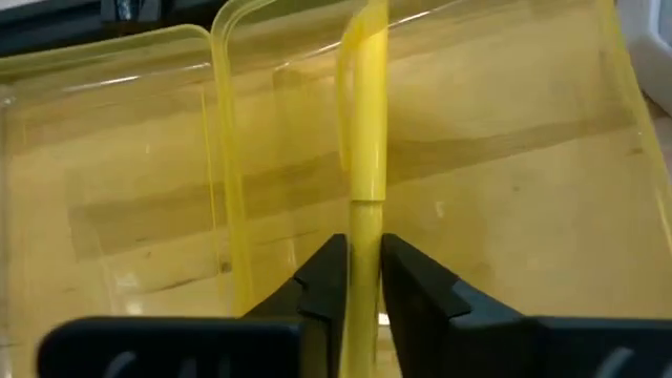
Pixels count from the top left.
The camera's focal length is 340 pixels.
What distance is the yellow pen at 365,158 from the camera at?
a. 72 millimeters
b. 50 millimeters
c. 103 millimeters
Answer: c
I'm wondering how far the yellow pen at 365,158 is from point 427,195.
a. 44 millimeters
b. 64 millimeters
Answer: b
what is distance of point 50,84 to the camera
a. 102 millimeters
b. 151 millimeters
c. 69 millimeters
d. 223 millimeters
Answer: b
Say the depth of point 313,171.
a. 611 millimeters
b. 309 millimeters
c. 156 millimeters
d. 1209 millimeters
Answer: c
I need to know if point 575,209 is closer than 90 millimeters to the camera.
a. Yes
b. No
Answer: b
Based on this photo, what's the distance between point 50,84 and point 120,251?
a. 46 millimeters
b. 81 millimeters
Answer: b
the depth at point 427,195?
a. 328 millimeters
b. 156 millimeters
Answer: b
